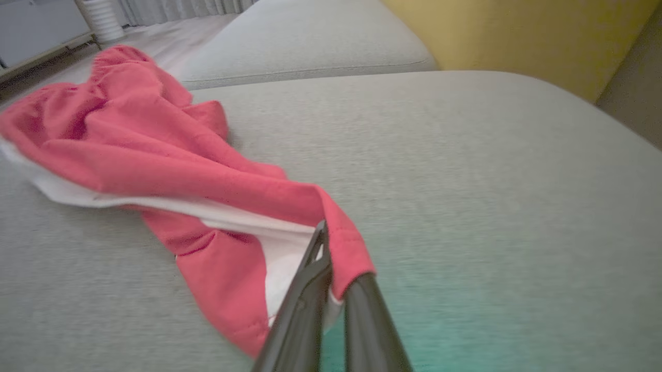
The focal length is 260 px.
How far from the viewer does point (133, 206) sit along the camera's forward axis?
149mm

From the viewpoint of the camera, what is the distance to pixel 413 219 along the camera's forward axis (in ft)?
0.526

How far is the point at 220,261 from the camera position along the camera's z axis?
124mm

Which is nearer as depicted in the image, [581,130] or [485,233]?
[485,233]

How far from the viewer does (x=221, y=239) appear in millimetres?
130

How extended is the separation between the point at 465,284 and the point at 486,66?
19.14 inches

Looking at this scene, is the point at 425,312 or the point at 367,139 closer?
the point at 425,312

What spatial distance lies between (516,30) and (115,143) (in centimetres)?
56.8

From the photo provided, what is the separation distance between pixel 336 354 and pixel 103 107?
24.3 cm

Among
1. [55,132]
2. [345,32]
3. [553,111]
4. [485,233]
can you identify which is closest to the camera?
[485,233]

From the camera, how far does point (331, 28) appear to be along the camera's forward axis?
568mm

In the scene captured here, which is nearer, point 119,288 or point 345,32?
point 119,288

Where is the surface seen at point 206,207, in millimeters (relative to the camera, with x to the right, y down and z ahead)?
(-69, 0, 141)

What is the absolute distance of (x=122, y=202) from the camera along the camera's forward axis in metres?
0.148

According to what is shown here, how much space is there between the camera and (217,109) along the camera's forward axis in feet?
0.670

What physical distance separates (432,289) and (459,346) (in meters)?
0.028

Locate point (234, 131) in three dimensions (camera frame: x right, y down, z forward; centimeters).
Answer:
(-9.0, -7.0, 23.6)

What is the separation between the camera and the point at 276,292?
0.382 feet

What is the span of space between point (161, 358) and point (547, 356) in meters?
0.178

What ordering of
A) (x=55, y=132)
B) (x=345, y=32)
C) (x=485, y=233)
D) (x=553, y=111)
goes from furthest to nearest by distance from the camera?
(x=345, y=32)
(x=553, y=111)
(x=55, y=132)
(x=485, y=233)

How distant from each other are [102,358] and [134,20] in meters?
4.191

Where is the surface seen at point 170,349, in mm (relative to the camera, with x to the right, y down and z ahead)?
(-77, 68, 119)

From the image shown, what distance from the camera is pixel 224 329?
112 millimetres
